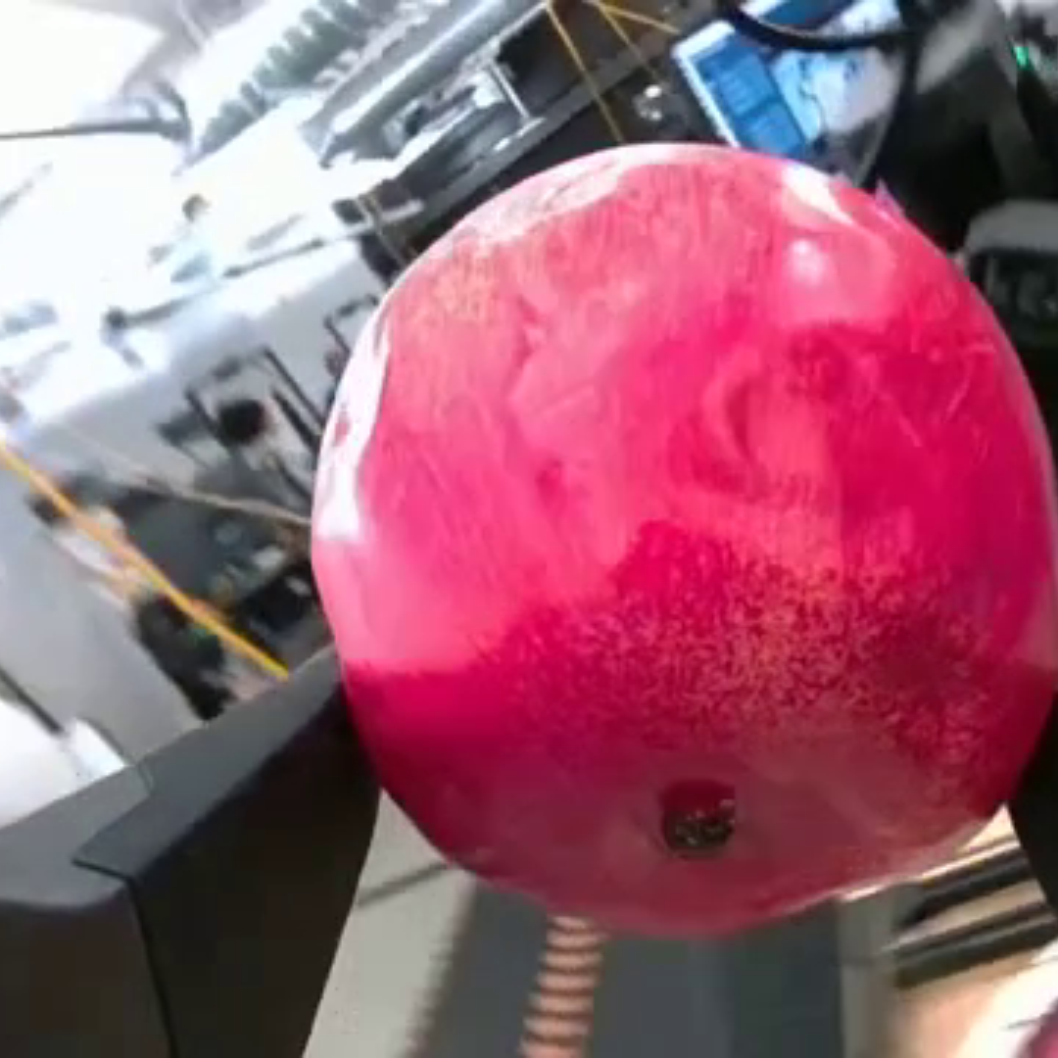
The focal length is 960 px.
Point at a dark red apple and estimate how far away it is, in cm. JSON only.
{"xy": [689, 553], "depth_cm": 7.6}
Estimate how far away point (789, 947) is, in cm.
115.4
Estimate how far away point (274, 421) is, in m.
4.690
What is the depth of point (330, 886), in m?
0.088
